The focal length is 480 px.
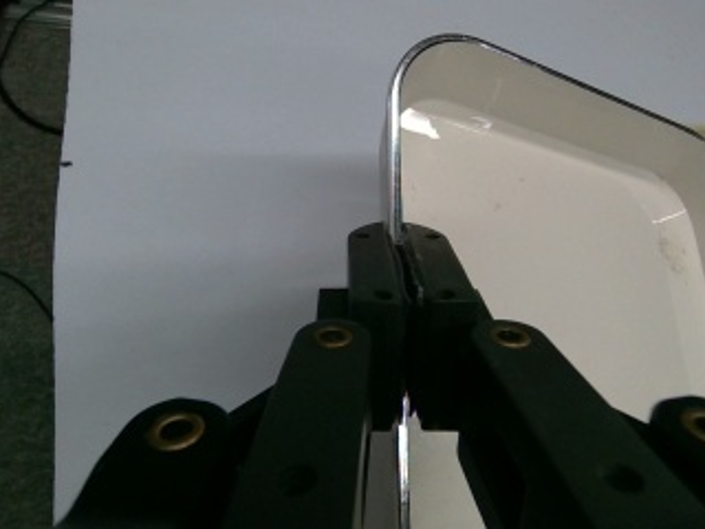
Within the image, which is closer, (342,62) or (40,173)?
(342,62)

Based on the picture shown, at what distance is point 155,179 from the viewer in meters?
0.17

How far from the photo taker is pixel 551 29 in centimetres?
30.7

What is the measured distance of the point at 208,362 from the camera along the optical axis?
0.478 ft

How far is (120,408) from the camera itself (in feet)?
0.44

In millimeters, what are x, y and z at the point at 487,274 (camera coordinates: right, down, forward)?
(51, 4, 179)

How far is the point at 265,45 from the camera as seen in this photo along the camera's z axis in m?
0.23

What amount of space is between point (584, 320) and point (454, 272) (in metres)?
0.12

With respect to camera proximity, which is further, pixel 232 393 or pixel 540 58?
pixel 540 58

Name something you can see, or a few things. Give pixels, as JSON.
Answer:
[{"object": "empty metal pan", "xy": [565, 265]}]

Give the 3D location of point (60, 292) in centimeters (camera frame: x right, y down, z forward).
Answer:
(-8.7, 0.8, 14.4)

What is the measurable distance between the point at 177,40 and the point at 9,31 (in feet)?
3.52

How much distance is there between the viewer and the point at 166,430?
6.1 cm

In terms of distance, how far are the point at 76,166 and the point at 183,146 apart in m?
0.04

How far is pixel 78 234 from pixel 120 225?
0.01 m

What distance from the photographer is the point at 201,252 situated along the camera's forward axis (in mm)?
163

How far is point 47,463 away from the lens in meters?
0.69

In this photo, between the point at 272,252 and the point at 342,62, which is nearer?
the point at 272,252
